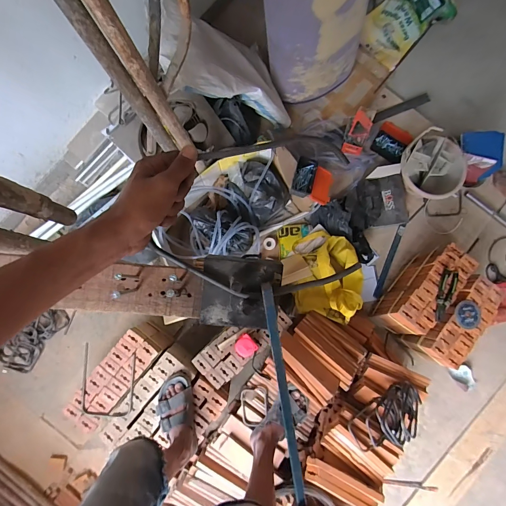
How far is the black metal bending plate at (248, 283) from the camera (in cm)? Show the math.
Opposite edges: (203, 283), (279, 283)
Actual span ≈ 8.9 cm
Span in the image = 279 - 203 = 76 px
Focal length ≈ 310 px
Distance from the camera = focal length · actual span / span in the image = 310 · 8.9 / 76 = 36.3 cm
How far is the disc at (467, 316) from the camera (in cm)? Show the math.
Opposite edges: (467, 299), (467, 330)
Actual span ≈ 10.7 cm
Span in the image = 330 - 299 = 31 px
Distance from the camera = focal length · actual span / span in the image = 310 · 10.7 / 31 = 107.0 cm
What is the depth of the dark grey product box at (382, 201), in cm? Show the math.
Opposite edges: (379, 178), (386, 226)
Actual span ≈ 20.6 cm
Span in the image = √((386 - 379)² + (226 - 178)²) = 49 px
Distance from the camera = focal length · actual span / span in the image = 310 · 20.6 / 49 = 130.3 cm
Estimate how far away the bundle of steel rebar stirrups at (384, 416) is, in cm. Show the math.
Opposite edges: (348, 421), (418, 421)
Actual span ≈ 22.3 cm
Span in the image = 418 - 348 = 70 px
Distance from the camera = focal length · actual span / span in the image = 310 · 22.3 / 70 = 98.8 cm
